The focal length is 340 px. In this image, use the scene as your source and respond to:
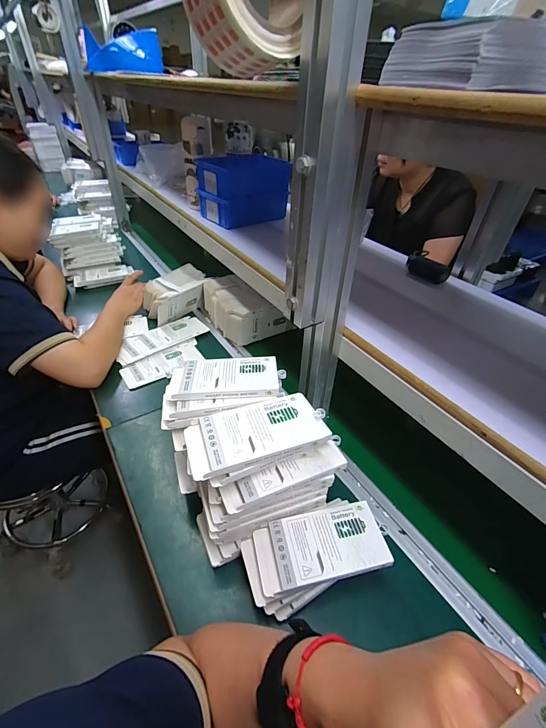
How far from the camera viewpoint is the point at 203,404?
0.453 metres

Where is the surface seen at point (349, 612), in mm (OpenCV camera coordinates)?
(92, 299, 410)

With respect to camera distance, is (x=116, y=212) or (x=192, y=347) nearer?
(x=192, y=347)

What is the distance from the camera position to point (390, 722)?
0.525 ft

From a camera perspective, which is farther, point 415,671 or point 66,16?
point 66,16

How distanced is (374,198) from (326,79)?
1033 mm

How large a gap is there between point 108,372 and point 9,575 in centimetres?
83.8

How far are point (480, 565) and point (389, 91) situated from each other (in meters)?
0.564

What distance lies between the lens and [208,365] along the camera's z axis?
0.498 m

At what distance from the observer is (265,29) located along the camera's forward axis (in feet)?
0.956

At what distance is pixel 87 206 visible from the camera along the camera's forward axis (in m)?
1.377

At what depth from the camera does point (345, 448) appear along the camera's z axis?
1.989 ft

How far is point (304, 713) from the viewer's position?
20.6 cm

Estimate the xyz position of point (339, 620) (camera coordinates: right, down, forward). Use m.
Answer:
(0.079, 0.303, 0.404)

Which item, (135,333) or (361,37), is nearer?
(361,37)

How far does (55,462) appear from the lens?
0.906 m

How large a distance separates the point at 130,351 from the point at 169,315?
140mm

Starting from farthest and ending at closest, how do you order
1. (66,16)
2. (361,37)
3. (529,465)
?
1. (66,16)
2. (529,465)
3. (361,37)

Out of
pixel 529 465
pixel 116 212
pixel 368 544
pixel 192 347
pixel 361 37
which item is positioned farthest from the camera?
pixel 116 212

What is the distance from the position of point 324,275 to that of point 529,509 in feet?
1.070

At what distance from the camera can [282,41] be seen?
30.3 centimetres

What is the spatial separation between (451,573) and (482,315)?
37.7 cm

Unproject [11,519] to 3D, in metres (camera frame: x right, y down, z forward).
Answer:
(-0.830, 0.494, 1.083)
